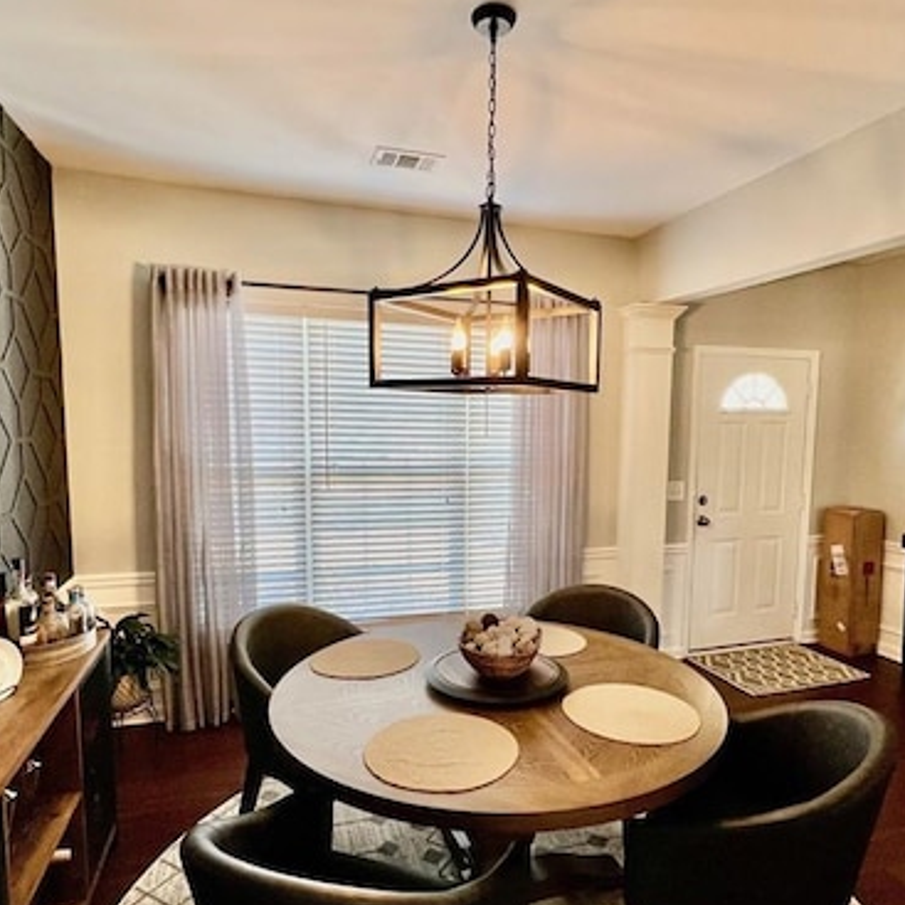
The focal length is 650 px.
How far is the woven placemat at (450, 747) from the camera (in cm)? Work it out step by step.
Edges: (362, 753), (520, 752)
True span ≈ 37.4 cm
Span in pixels = √((520 - 362)² + (753 - 752)²) = 158 px
Depth = focal length × true span / span in pixels = 650 × 37.4 / 158 = 153.9 cm
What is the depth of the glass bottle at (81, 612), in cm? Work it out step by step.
Edges: (75, 586), (85, 633)
True span ≈ 16.4 cm
Span in pixels = √((85 - 75)² + (633 - 586)²) = 48 px
Depth = focal length × true span / span in pixels = 650 × 16.4 / 48 = 222.1 cm
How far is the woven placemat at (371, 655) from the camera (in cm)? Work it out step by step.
Edges: (309, 659), (420, 659)
True span ≈ 36.6 cm
Span in pixels = 420 - 309 = 111 px
Depth = focal length × true span / span in pixels = 650 × 36.6 / 111 = 214.3 cm
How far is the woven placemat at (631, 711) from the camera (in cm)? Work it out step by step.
Edges: (561, 701), (701, 724)
True span ≈ 38.0 cm
Span in pixels = √((701 - 561)² + (724 - 701)²) = 142 px
Depth = focal length × true span / span in pixels = 650 × 38.0 / 142 = 173.9 cm
